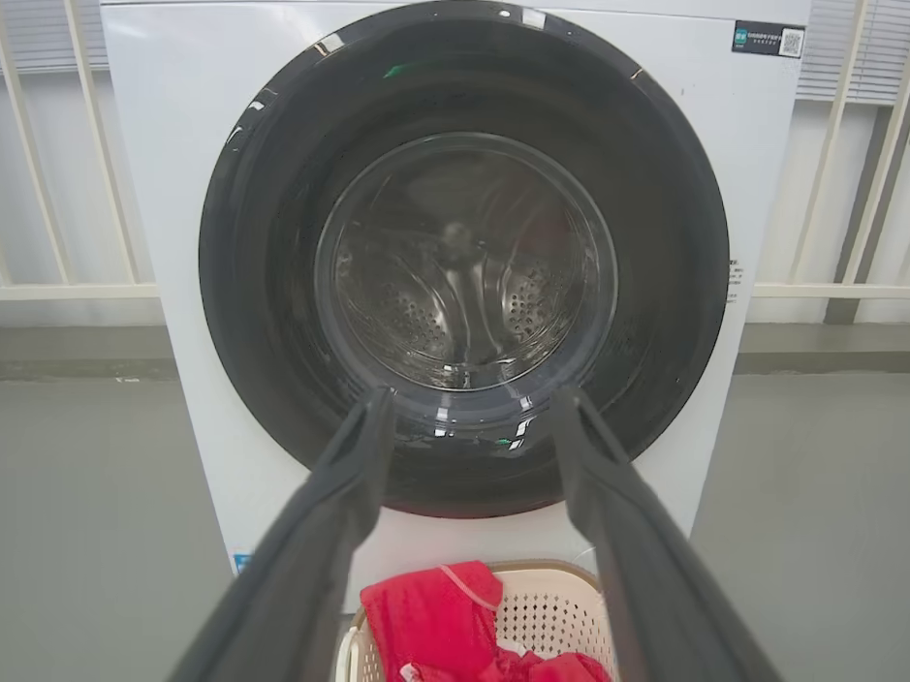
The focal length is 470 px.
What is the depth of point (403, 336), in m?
0.504
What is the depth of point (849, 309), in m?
1.387
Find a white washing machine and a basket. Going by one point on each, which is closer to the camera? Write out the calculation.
White washing machine: at (456, 167), depth ≈ 42.7 cm
Basket: at (551, 612), depth ≈ 56.7 cm
Depths: 42.7 < 56.7
Answer: white washing machine
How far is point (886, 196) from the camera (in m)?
1.242
